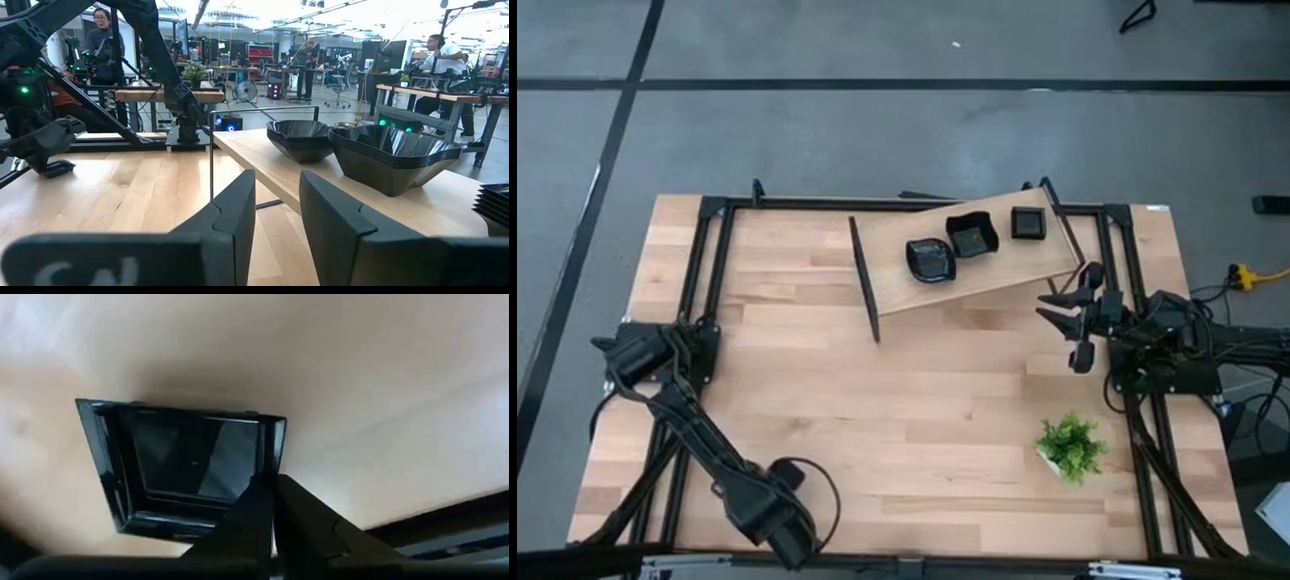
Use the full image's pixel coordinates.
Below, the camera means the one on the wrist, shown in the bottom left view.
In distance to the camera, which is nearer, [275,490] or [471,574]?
[471,574]

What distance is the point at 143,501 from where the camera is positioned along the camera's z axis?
13.6 centimetres

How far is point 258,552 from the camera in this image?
2.42 inches

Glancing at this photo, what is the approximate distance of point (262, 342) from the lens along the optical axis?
100 millimetres

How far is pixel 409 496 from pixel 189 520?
0.281 feet

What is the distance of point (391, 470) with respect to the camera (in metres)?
0.122

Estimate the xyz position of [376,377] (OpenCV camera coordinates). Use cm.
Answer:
(3.7, -1.8, 10.3)

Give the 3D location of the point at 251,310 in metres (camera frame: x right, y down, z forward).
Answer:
(-0.001, -0.037, 0.095)

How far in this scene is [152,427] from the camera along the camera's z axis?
4.54 inches

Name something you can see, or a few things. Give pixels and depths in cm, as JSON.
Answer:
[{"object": "square plate", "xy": [186, 458], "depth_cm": 12.3}]

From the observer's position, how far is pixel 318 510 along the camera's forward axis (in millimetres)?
79

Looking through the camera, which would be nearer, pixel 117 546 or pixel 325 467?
pixel 325 467

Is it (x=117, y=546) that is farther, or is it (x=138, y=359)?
(x=117, y=546)

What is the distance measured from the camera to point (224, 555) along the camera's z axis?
2.23 inches

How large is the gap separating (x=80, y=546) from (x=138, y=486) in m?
0.079

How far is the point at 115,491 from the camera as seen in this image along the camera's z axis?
0.415 feet

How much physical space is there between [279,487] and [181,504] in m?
0.057

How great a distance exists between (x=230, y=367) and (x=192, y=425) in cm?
2.5
